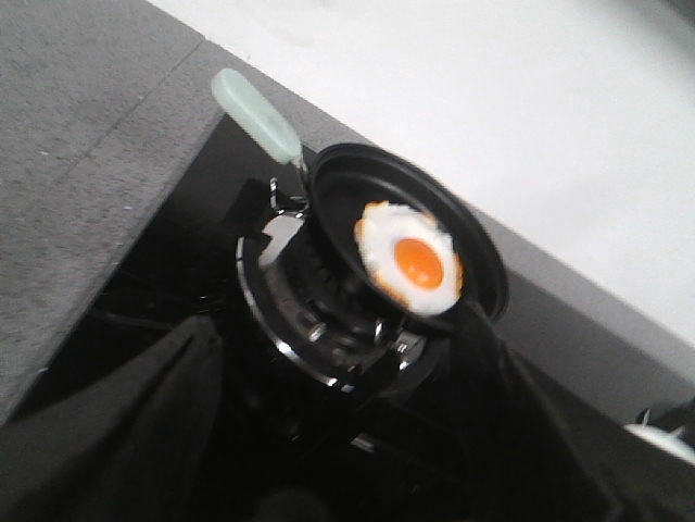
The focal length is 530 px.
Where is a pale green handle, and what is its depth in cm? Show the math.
Position in the image: (255, 114)
Edge pixels: (215, 75), (299, 159)
Span in the image = sqrt((299 - 215)^2 + (159 - 75)^2) = 119 px
True span: about 6.7 cm
Depth = focal length * true span / span in the image = 530 * 6.7 / 119 = 29.8 cm
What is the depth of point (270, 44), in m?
0.580
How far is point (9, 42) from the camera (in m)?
0.400
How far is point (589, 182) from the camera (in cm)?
63.5
